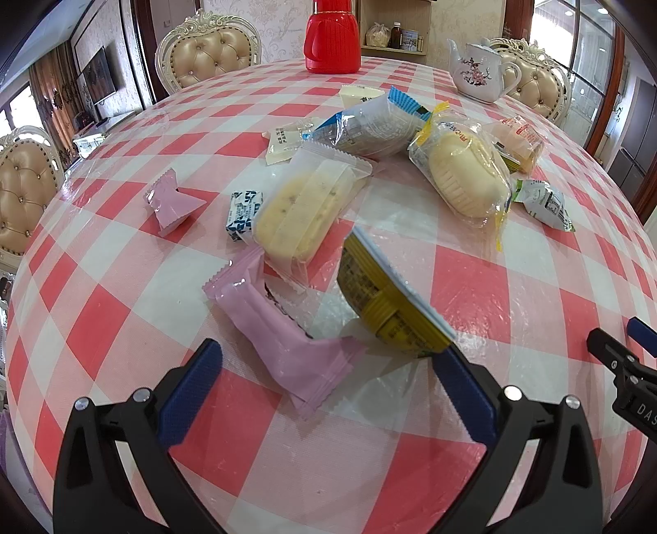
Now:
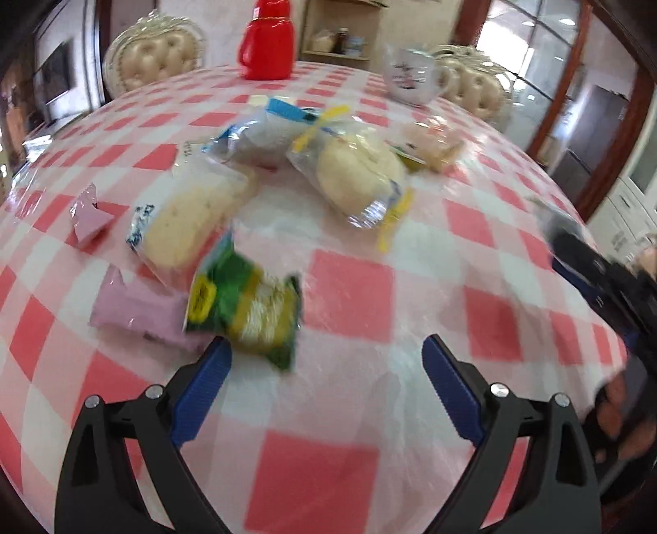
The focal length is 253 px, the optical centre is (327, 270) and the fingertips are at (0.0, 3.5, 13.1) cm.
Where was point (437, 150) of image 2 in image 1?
[526, 151]
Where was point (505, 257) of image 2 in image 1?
[588, 261]
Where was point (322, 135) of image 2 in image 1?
[437, 129]
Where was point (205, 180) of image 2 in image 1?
[327, 166]
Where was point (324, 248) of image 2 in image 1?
[444, 245]
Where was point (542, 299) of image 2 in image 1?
[618, 306]
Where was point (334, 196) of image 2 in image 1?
[451, 193]
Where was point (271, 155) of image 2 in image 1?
[382, 146]
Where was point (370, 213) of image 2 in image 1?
[490, 212]
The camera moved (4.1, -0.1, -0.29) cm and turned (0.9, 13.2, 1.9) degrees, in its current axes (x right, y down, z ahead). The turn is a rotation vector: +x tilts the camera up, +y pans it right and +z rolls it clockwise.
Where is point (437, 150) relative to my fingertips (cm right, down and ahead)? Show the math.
Match in image 1: (526, 151)
Lens distortion: too large to triangulate
Depth ≈ 23.6 cm
Right of the camera ≈ 12.1 cm
Down from the camera ≈ -13.1 cm
Offset = (right, down, depth) − fingertips = (12.1, -13.1, 23.6) − (0.0, 3.5, 13.1) = (12.1, -16.6, 10.5) cm
Between the fingers? no
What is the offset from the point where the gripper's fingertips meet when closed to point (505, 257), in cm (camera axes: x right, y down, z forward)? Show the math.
Match in image 1: (588, 261)
Lens distortion: too large to triangulate
Depth ≈ 20.0 cm
Right of the camera ≈ 17.2 cm
Down from the camera ≈ -1.2 cm
Offset = (right, down, depth) − fingertips = (17.2, -1.2, 20.0) − (0.0, 3.5, 13.1) = (17.2, -4.7, 6.9) cm
Between the fingers? no
